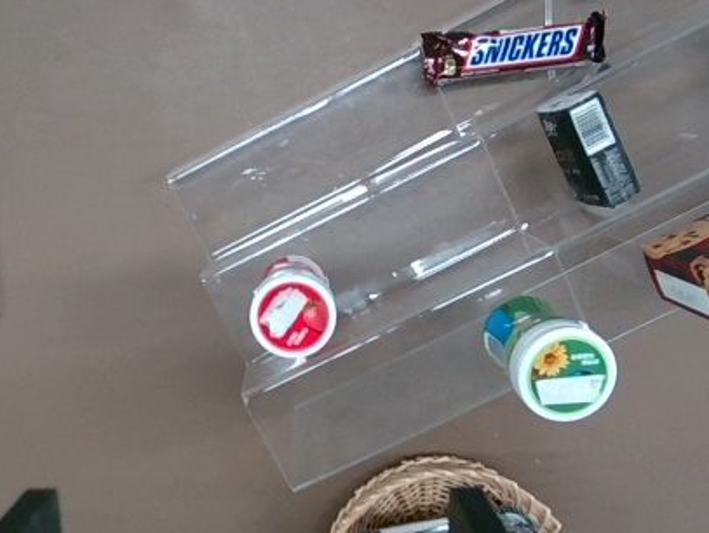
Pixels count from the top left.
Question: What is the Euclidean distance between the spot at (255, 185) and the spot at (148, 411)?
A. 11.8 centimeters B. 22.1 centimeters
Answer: B.

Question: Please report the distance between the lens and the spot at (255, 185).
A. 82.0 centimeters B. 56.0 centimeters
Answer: B.

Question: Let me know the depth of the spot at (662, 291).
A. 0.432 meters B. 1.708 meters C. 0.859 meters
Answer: A.

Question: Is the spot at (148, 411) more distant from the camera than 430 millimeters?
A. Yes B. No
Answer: A.

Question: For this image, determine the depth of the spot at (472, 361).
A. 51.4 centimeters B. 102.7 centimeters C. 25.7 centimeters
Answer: A.

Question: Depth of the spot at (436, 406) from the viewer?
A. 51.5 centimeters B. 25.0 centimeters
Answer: A.

